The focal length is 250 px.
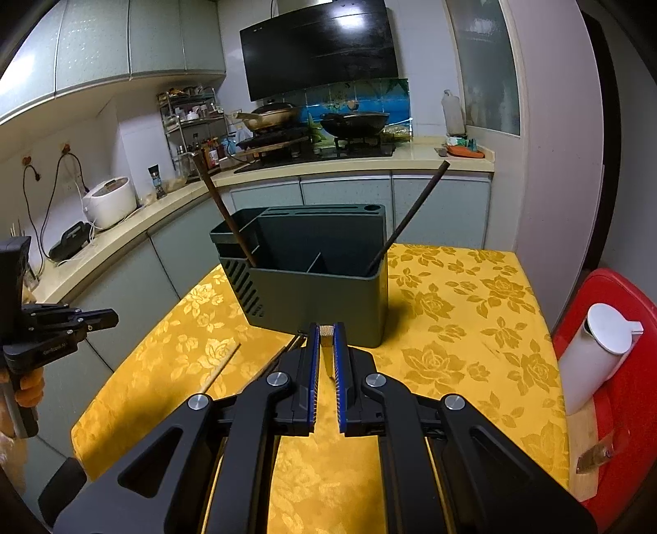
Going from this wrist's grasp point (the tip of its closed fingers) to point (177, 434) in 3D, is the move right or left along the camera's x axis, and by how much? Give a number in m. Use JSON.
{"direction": "left", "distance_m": 0.041}

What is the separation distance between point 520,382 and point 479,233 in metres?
0.808

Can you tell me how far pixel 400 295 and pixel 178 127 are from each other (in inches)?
55.97

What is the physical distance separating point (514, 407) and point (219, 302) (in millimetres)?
493

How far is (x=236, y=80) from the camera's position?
48.89 inches

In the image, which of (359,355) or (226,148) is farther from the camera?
(226,148)

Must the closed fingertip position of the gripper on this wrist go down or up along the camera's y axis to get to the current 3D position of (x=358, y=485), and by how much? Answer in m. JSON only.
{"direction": "down", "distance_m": 0.165}

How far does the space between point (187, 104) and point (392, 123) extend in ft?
4.003

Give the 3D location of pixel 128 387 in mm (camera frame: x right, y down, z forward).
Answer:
(-320, 191, 280)

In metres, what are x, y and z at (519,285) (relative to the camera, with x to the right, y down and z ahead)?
(0.340, 0.027, 0.349)

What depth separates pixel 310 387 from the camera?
0.075 metres

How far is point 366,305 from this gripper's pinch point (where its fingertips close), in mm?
149

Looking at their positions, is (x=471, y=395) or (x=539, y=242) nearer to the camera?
(x=471, y=395)

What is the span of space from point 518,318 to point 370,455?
286 millimetres

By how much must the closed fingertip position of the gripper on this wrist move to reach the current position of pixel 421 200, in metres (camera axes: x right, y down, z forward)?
(0.093, -0.105, 0.103)

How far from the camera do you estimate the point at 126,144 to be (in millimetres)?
871

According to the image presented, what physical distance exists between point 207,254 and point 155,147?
2.404ft

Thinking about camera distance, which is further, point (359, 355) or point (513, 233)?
point (513, 233)

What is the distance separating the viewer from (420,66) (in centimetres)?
95.6

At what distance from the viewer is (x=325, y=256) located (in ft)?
1.010

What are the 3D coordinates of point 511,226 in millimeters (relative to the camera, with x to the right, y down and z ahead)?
(562, -130, 612)

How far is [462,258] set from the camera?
0.445 meters

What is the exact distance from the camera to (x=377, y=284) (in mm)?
259

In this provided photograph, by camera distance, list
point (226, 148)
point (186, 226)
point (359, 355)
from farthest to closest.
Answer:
point (226, 148)
point (186, 226)
point (359, 355)

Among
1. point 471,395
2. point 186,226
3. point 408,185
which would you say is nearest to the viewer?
point 471,395

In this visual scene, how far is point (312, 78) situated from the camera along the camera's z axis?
105.9cm

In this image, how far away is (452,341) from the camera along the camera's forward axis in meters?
0.295
